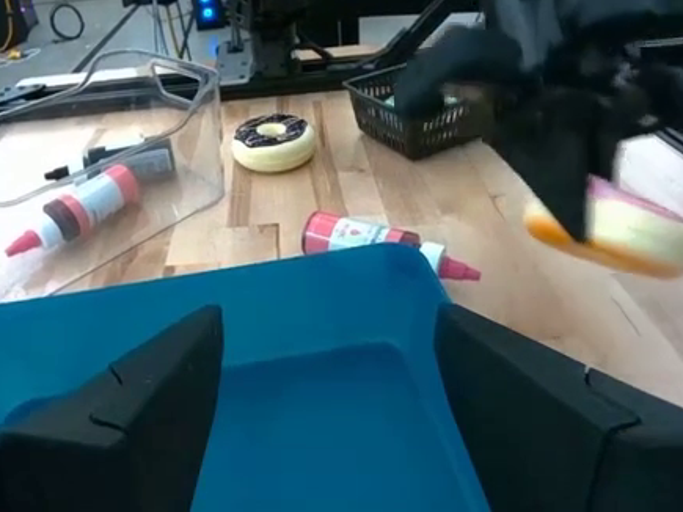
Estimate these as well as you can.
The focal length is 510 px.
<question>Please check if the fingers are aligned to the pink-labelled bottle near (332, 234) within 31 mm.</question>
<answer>No</answer>
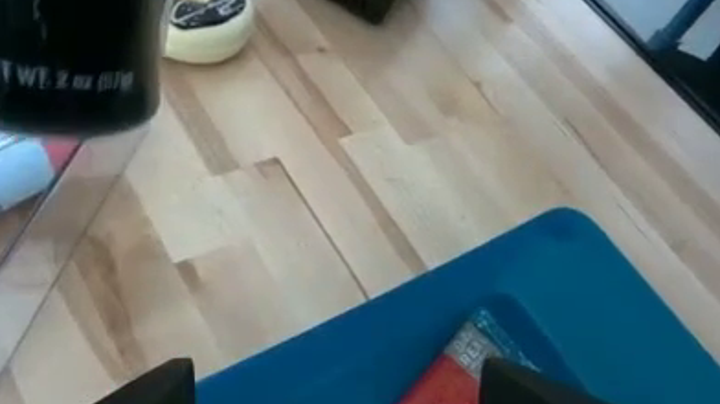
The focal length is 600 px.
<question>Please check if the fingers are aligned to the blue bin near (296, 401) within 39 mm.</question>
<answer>No</answer>
